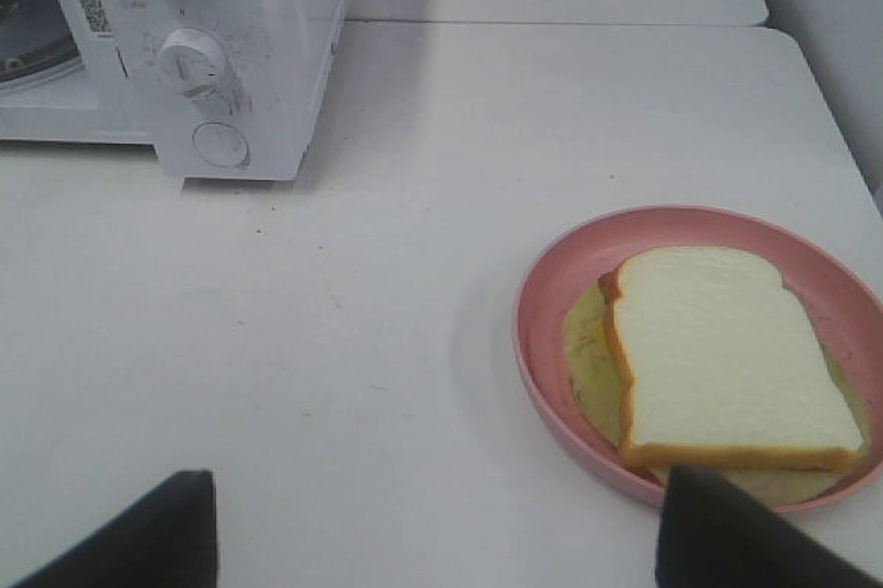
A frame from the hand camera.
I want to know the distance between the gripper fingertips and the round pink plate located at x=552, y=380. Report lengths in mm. About 303 mm from the round pink plate located at x=552, y=380.
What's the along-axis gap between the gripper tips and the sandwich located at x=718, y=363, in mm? Close to 237 mm.
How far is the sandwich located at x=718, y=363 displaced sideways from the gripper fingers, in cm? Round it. It comes to 14 cm to the right.
